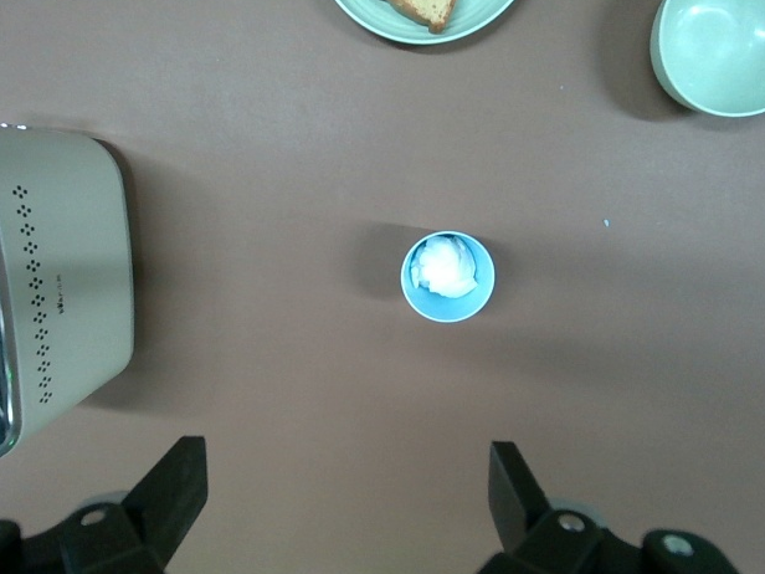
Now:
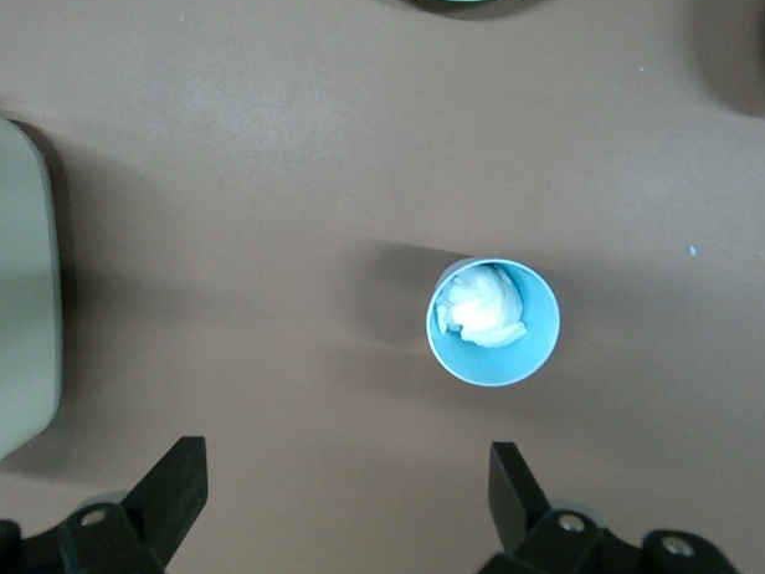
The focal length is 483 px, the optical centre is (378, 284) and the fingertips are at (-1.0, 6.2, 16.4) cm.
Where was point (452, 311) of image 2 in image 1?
[422, 271]
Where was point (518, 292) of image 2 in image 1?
[472, 256]
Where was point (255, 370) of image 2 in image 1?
[279, 323]
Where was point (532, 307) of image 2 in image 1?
[480, 266]
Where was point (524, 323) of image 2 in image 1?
[475, 278]
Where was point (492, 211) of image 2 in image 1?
[453, 197]
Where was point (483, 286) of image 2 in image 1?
[445, 252]
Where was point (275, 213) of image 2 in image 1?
[290, 202]
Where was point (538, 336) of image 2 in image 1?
[483, 286]
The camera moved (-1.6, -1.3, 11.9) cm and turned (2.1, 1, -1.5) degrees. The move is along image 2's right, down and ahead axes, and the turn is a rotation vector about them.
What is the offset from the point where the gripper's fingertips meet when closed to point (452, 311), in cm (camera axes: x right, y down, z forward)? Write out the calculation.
Same point in image 1: (422, 271)
Lens distortion: small
Corrected for the turn = (422, 271) rotated by (-2.1, -1, 1.5) degrees = (414, 290)
Shift in x = 414 - 452 = -38 px
Pixels from centre = 414 - 378 = 36 px
Depth = (focal length · move right - pixels from centre · move ahead) / shift = (483 · (-1.6) - 36 · 11.9) / (-38) = (-772.8 - 428.4) / (-38) = -1201.2 / (-38) = 31.6 cm
Right of the camera = (x - centre x) · depth / focal length = (452 - 378) · 31.6 / 483 = 4.8 cm
Down from the camera = (y - centre y) · depth / focal length = (311 - 284) · 31.6 / 483 = 1.8 cm
From the fingertips = (right, down, depth) - fingertips = (4.8, 1.8, 31.6) - (-1.0, 6.2, 16.4) = (5.8, -4.4, 15.2) cm
If I closed now, would that point be between the fingertips? no
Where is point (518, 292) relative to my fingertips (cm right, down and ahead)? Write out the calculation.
Same point in image 1: (472, 256)
Lens distortion: small
Corrected for the turn = (472, 256) rotated by (-2.1, -1, 1.5) degrees = (464, 276)
Shift in x = 464 - 518 = -54 px
Pixels from centre = 464 - 378 = 86 px
Depth = (focal length · move right - pixels from centre · move ahead) / shift = (483 · (-1.6) - 86 · 11.9) / (-54) = (-772.8 - 1023.4) / (-54) = -1796.2 / (-54) = 33.3 cm
Right of the camera = (x - centre x) · depth / focal length = (518 - 378) · 33.3 / 483 = 9.7 cm
Down from the camera = (y - centre y) · depth / focal length = (292 - 284) · 33.3 / 483 = 0.6 cm
From the fingertips = (right, down, depth) - fingertips = (9.7, 0.6, 33.3) - (-1.0, 6.2, 16.4) = (10.7, -5.6, 16.9) cm
If I closed now, would that point be between the fingertips? no
